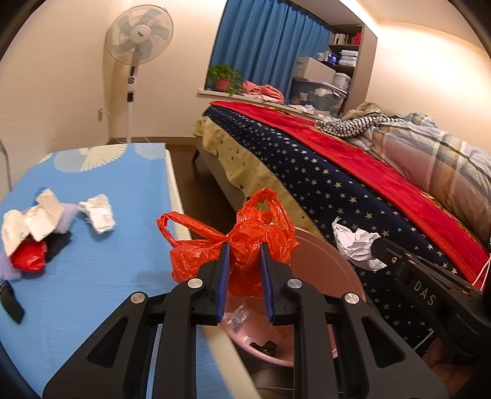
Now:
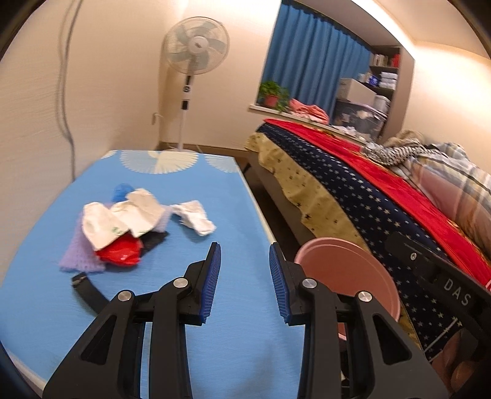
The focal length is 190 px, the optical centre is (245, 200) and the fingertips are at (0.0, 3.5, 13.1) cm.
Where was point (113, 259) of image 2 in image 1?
[22, 265]
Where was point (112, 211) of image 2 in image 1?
[27, 216]
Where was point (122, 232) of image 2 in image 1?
[24, 236]
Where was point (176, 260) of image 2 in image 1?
[79, 263]
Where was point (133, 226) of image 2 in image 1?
[34, 230]
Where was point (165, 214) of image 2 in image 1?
[65, 213]
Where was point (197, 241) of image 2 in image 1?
[99, 239]
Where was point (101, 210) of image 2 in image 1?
[15, 217]
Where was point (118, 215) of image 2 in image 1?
[28, 220]
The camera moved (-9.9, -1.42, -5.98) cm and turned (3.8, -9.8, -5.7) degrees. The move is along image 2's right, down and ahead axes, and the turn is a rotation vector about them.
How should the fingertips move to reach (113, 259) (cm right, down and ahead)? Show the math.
Same point in image 1: (22, 265)
Lens distortion: too large to triangulate
Depth by eye ≈ 19.2 cm
Right of the camera ≈ -17.1 cm
Down from the camera ≈ 7.6 cm
Offset = (right, down, depth) - fingertips = (-17.1, 7.6, 19.2) - (0.0, 3.5, 13.1) = (-17.1, 4.1, 6.1) cm
Would the fingertips close on that exact spot? no
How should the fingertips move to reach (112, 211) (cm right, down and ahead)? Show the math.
Same point in image 1: (27, 216)
Lens distortion: too large to triangulate
Depth by eye ≈ 25.1 cm
Right of the camera ≈ -21.5 cm
Down from the camera ≈ 1.7 cm
Offset = (right, down, depth) - fingertips = (-21.5, 1.7, 25.1) - (0.0, 3.5, 13.1) = (-21.5, -1.8, 12.0) cm
Would the fingertips close on that exact spot? no
